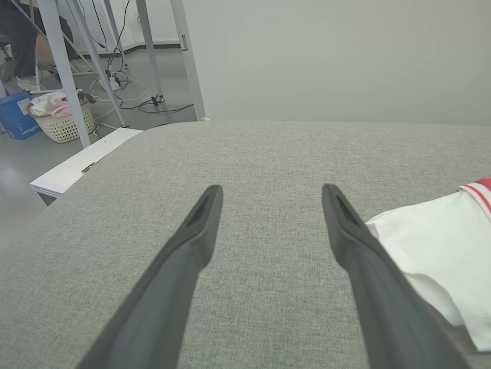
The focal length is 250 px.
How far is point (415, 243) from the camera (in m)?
0.196
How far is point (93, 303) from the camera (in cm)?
18.5
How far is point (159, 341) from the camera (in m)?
0.056
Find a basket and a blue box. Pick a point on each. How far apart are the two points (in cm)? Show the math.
Basket: at (59, 127), depth: about 112.5 cm
Blue box: at (8, 106), depth: about 115.0 cm
Difference in the image plane: about 30.7 cm
Depth difference = 115.0 - 112.5 = 2.5 cm
Distance = sqrt(difference in the image plane^2 + depth difference^2) = sqrt(30.7^2 + 2.5^2) = 30.8 cm
